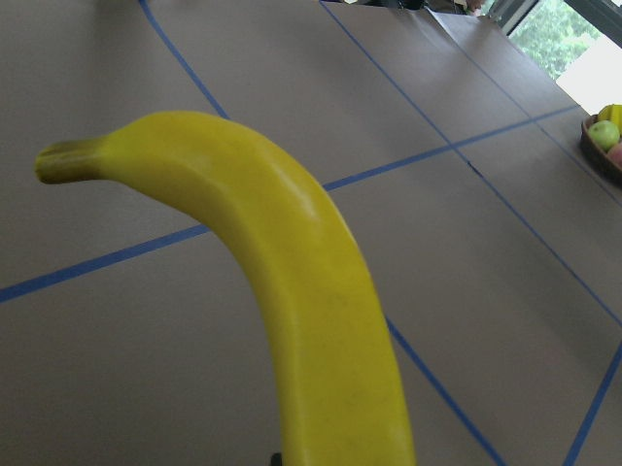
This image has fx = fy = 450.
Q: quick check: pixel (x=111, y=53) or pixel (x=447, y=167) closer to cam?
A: pixel (x=111, y=53)
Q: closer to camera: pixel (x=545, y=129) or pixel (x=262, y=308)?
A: pixel (x=262, y=308)
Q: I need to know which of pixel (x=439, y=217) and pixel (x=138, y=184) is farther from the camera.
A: pixel (x=439, y=217)
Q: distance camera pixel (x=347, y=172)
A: 23.6 in
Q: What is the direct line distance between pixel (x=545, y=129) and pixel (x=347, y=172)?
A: 30.6 in
